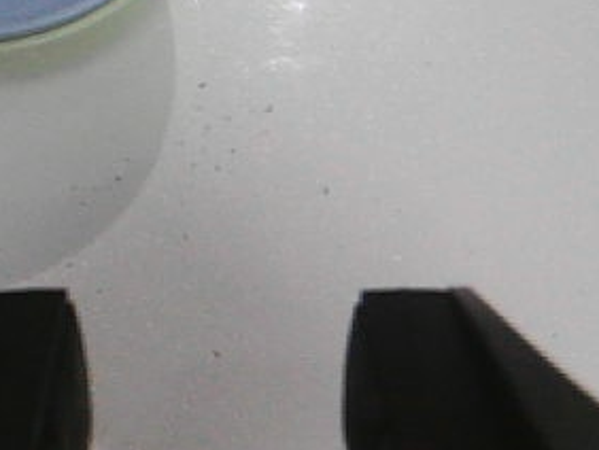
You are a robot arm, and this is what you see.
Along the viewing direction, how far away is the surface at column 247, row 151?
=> 0.336 metres.
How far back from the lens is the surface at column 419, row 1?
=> 0.360 metres.
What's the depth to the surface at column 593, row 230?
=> 0.341 metres.
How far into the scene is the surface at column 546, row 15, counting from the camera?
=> 0.364 metres.
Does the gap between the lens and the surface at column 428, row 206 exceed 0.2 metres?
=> Yes.
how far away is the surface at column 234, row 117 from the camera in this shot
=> 0.339 metres.
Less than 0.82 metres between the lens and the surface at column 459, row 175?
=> Yes.
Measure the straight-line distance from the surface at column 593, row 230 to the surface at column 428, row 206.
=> 0.051 metres.
